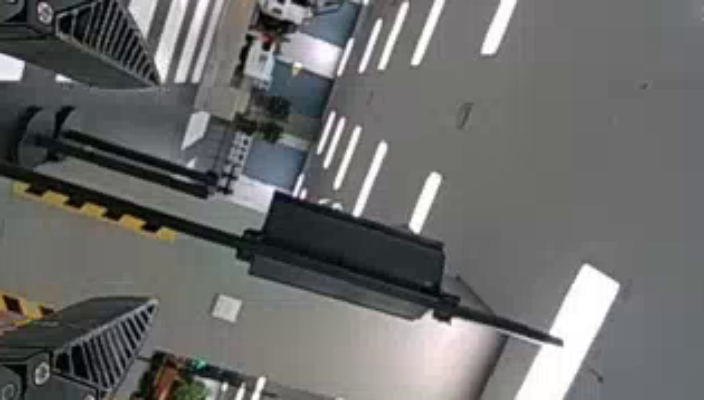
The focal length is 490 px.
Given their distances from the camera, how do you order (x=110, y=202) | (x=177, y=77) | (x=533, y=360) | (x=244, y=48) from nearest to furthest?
(x=110, y=202)
(x=533, y=360)
(x=177, y=77)
(x=244, y=48)

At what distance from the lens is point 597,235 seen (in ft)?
7.726

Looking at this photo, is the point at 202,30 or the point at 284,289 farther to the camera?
the point at 202,30

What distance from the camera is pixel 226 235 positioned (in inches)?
64.72

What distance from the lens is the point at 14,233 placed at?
7.333ft

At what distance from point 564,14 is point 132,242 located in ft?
10.164

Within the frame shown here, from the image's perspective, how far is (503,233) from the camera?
3152 mm

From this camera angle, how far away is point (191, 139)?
6783 millimetres

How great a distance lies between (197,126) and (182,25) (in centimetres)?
291.4

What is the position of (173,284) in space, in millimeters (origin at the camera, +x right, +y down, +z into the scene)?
(-913, 432, 2413)

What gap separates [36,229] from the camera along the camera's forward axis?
2.250m

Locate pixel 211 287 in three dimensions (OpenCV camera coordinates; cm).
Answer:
(-72.6, 44.7, 244.8)

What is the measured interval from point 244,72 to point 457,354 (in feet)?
24.237

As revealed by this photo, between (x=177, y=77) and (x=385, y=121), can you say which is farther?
(x=385, y=121)

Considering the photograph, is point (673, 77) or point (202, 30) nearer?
point (673, 77)

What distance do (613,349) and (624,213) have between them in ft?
1.996

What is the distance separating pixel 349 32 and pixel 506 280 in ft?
31.950

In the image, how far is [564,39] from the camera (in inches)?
127.42

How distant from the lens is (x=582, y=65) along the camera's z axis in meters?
2.932

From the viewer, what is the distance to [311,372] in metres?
2.614

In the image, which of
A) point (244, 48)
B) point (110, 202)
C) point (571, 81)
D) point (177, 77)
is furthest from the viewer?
point (244, 48)

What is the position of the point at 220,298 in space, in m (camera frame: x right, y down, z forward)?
(-0.684, 0.507, 2.466)

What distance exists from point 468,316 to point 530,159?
163.6 cm
